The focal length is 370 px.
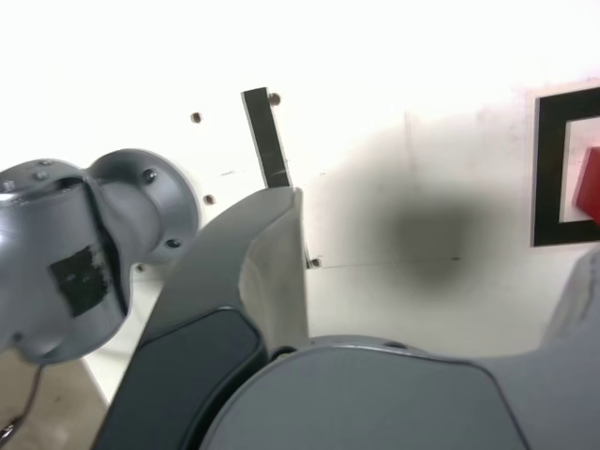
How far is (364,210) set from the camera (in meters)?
0.28

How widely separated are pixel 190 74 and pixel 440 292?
258mm

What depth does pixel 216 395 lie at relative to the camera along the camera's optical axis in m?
0.06

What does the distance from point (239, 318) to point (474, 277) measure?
10.42 inches

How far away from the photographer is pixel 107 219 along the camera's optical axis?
0.24 meters

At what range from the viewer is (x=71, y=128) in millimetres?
305

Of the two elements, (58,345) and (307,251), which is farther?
(307,251)

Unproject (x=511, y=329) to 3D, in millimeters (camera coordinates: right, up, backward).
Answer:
(177, -86, -301)

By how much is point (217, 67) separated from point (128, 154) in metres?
0.10

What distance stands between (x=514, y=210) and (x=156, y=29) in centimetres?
28.6

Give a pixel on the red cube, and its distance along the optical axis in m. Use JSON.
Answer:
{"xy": [589, 183], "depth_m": 0.232}

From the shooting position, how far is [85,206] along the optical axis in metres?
0.22

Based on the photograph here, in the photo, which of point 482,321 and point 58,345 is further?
point 482,321

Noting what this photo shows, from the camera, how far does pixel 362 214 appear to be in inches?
11.21

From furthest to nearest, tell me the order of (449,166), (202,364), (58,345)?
(449,166) > (58,345) > (202,364)

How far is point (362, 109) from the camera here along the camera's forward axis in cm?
25.3

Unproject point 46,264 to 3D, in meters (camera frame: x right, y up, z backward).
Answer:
(-0.138, -0.022, -0.200)

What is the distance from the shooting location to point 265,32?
244 millimetres
